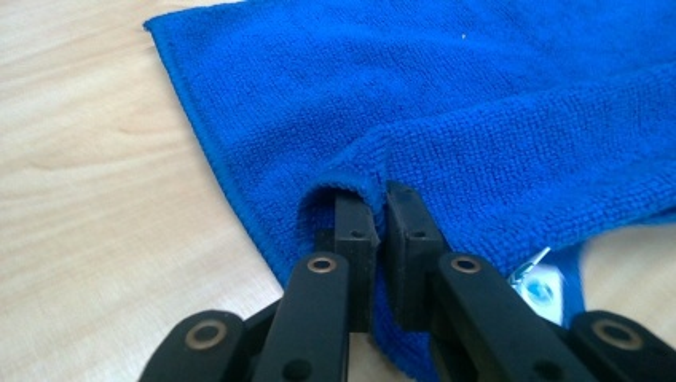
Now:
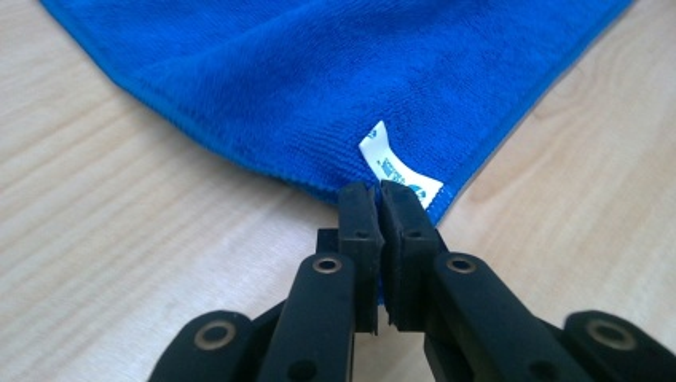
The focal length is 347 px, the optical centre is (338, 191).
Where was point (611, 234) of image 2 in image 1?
out of view
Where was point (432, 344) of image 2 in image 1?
on the gripper
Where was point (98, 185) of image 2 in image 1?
out of view
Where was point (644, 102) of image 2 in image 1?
out of view
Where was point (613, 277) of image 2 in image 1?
out of view
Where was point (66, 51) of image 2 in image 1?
[241, 252]
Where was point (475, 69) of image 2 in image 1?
out of view
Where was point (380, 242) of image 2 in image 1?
on the gripper
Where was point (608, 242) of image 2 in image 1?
out of view
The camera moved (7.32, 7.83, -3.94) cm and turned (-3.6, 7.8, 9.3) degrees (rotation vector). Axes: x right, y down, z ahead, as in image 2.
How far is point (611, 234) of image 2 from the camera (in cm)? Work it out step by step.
Match in image 1: out of view, so can't triangulate
Depth ~ 13.5 cm
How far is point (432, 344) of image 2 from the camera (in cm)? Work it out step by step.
Match in image 1: it moves with the camera, so can't triangulate
Depth ~ 7.2 cm
